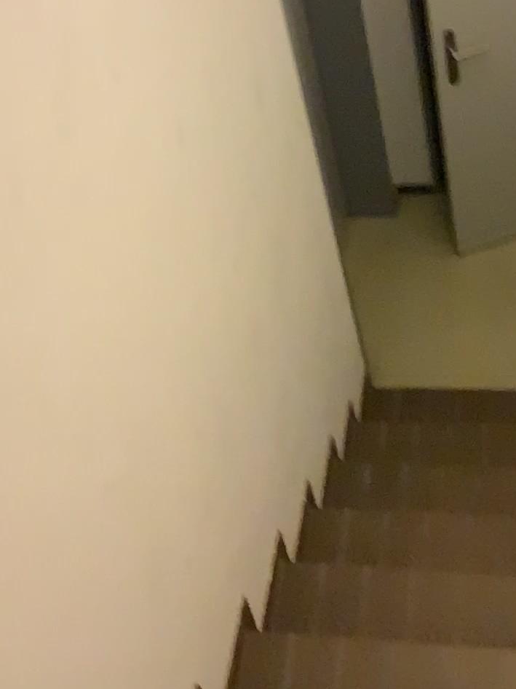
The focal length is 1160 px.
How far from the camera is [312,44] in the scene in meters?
4.11

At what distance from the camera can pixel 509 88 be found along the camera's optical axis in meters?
4.01

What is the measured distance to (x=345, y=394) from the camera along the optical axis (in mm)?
3464

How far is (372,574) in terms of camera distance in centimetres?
291

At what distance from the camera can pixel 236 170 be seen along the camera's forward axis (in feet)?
8.04

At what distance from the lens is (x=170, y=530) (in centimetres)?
207

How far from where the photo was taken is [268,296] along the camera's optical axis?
106 inches

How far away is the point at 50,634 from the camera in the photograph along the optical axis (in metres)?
1.61

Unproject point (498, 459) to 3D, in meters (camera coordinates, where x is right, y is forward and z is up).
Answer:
(0.72, 3.54, -0.34)

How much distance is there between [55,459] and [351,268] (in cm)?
314

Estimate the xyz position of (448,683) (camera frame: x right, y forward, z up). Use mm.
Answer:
(394, 2471, -693)

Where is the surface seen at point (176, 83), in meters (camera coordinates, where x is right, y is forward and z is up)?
(-0.15, 2.09, 0.48)

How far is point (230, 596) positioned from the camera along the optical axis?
2448mm
